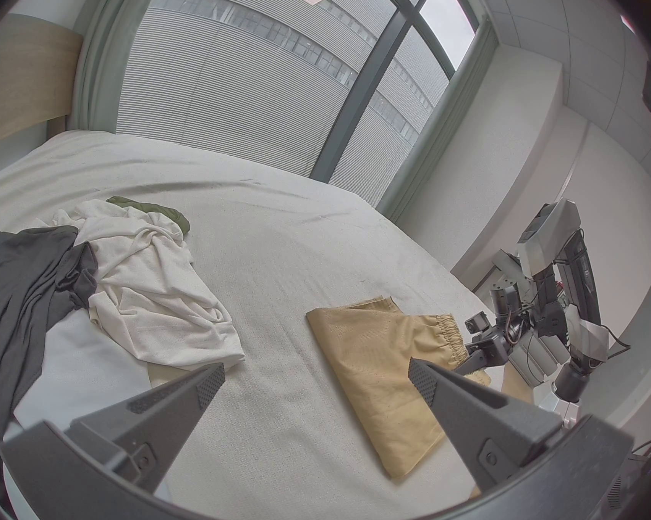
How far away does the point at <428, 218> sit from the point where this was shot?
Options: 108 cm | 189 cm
189 cm
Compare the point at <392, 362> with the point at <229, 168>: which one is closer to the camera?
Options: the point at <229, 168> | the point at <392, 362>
the point at <392, 362>
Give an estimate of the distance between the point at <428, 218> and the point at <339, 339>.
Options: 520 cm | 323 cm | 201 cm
201 cm
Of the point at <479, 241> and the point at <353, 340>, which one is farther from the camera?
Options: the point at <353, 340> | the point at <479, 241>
the point at <479, 241>
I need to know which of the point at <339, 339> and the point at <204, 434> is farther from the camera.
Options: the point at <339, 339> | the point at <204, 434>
the point at <339, 339>
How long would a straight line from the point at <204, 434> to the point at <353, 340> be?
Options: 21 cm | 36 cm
21 cm
